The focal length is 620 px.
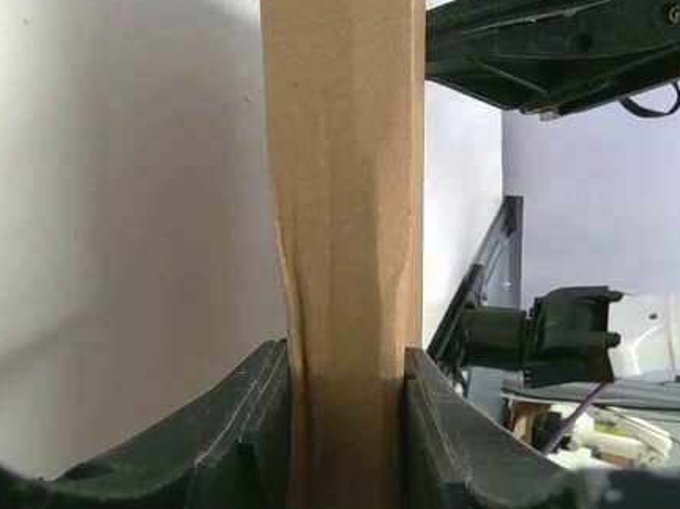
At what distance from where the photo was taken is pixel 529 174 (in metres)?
0.820

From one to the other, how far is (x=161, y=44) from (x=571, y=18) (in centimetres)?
15.7

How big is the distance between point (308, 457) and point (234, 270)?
133 millimetres

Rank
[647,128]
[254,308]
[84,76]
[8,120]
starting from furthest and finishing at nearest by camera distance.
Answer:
[647,128]
[254,308]
[84,76]
[8,120]

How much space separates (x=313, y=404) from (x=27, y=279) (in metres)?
0.088

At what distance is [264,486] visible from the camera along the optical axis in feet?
0.307

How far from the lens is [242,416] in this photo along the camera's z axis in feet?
0.311

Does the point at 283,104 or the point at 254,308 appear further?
the point at 254,308

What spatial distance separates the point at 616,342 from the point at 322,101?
1.553 ft

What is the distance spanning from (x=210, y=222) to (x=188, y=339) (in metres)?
0.044

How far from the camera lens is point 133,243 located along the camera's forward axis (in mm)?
198

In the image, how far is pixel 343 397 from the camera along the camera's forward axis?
124 millimetres

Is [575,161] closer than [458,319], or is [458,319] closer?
[458,319]

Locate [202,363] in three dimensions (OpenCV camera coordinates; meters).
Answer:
(-0.052, 0.041, 0.234)

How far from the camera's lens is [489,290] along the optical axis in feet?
2.455

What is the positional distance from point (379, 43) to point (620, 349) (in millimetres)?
481

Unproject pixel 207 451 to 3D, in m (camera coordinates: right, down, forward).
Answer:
(-0.017, 0.026, 0.081)

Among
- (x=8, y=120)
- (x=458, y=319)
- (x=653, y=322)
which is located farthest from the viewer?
(x=458, y=319)

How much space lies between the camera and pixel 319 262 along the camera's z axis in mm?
122

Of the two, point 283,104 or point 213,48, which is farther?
point 213,48

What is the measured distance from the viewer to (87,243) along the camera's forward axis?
181 mm

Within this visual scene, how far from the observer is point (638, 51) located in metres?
0.248

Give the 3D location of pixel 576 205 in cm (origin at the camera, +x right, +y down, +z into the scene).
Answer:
(31.5, -6.5, 81.1)
